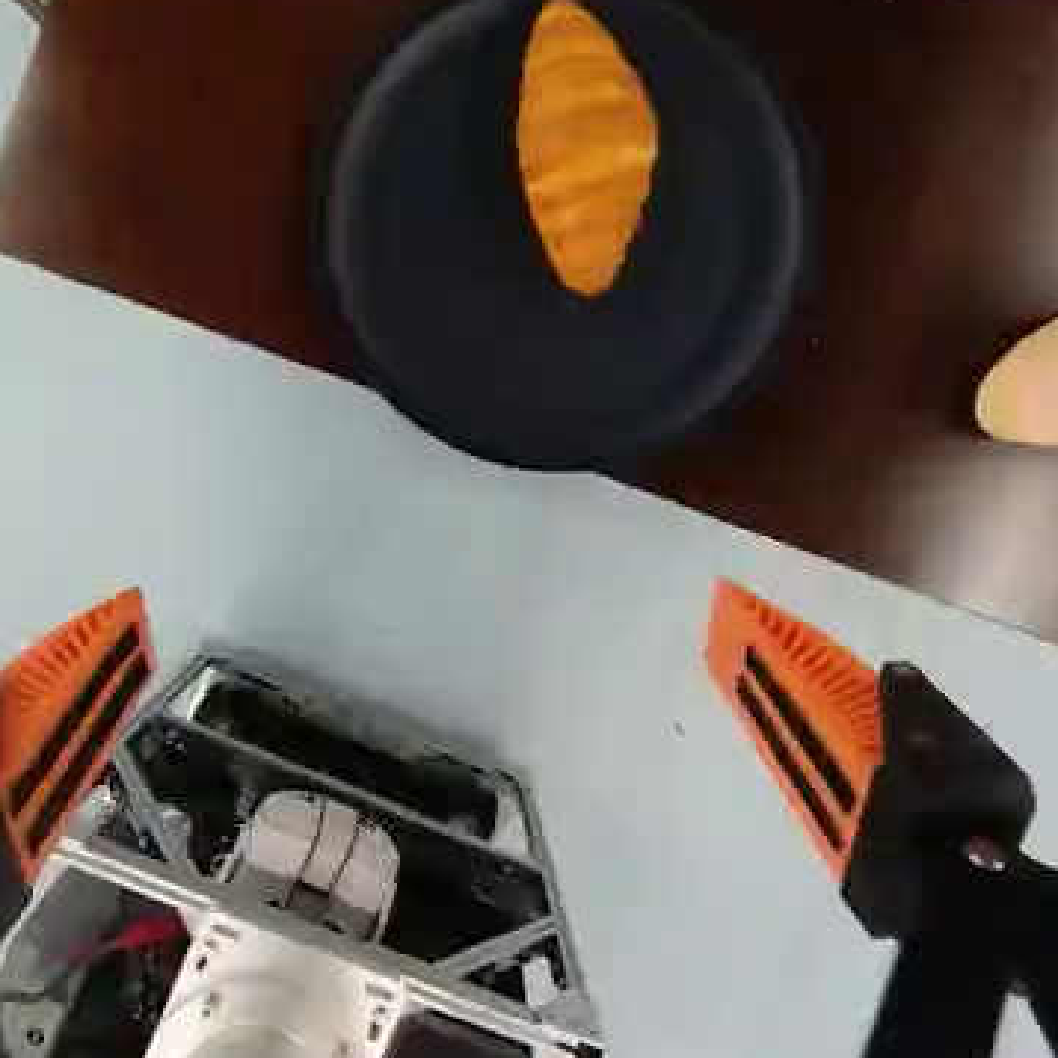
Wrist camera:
Ignore everything else; how wide is the round black plate, in millimeters? Tell me briefly.
Answer:
About 240 mm, judging by the image.
